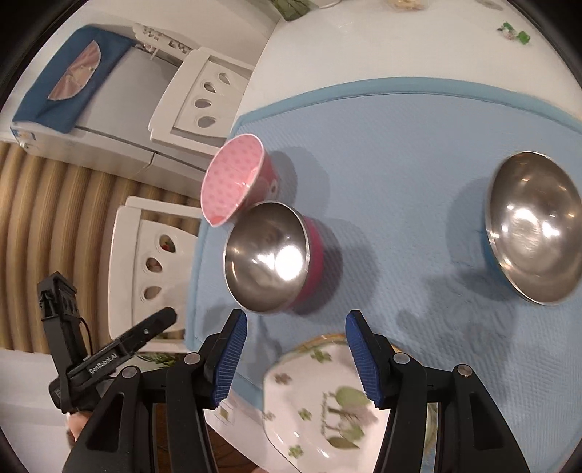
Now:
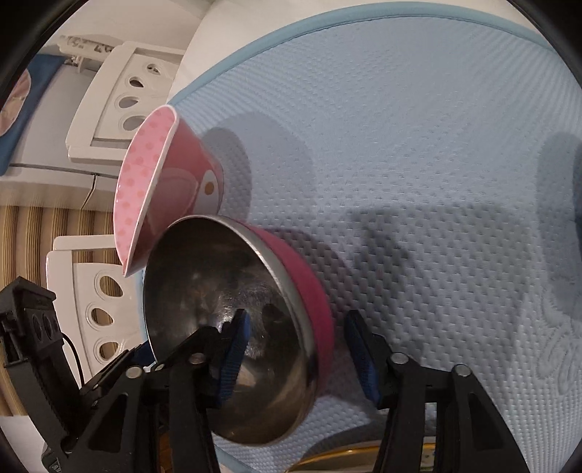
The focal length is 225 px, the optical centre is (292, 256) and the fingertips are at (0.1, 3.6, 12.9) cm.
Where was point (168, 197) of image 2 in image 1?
[254, 188]
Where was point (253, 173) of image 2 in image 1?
[298, 186]
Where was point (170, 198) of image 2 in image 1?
[257, 191]
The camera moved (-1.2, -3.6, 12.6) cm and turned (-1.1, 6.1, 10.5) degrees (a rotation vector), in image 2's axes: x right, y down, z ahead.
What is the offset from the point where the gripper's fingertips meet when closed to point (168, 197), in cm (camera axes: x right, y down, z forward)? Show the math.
In image 1: (254, 188)
Lens distortion: too large to triangulate
Depth: about 11.0 cm
Right of the camera: about -7.0 cm
Down from the camera: about -3.4 cm
From the fingertips = (right, down, depth) - fingertips = (-7.0, -3.4, 11.0) - (0.1, 3.6, 12.9) = (-7.1, -7.0, -1.9) cm
Between the fingers? no
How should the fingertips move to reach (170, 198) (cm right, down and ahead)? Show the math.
In image 1: (257, 191)
Lens distortion: too large to triangulate
Depth: about 11.2 cm
Right of the camera: about -7.0 cm
Down from the camera: about -3.3 cm
From the fingertips = (right, down, depth) - fingertips = (-7.0, -3.3, 11.2) - (0.1, 3.6, 12.9) = (-7.1, -6.9, -1.7) cm
Between the fingers? no
